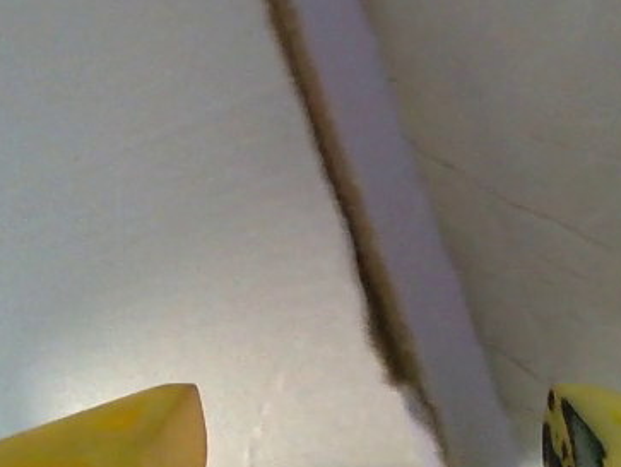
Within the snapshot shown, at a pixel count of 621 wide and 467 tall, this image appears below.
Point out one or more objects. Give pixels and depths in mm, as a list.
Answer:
- white inner panel [62, 147]: 152 mm

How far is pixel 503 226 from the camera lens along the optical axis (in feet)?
0.359

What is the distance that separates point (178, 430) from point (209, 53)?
0.070 metres

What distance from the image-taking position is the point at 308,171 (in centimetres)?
12.4

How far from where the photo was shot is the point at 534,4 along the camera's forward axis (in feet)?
0.317

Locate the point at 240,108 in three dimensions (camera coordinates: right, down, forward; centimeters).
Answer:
(-1.3, -2.4, 12.7)

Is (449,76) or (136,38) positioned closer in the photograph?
(449,76)

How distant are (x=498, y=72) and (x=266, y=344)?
7.2 cm

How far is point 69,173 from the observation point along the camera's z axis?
153 mm

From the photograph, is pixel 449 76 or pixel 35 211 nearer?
pixel 449 76

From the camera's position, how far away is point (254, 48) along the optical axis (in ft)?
0.399

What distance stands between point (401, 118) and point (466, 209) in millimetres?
19

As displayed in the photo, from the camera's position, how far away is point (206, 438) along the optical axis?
0.329 feet

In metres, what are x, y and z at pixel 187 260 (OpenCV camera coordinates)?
(-0.025, 0.005, 0.144)

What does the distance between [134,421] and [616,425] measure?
0.056 m

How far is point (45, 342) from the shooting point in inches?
6.84

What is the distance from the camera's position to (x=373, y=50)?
111mm

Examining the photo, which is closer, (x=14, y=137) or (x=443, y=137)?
(x=443, y=137)
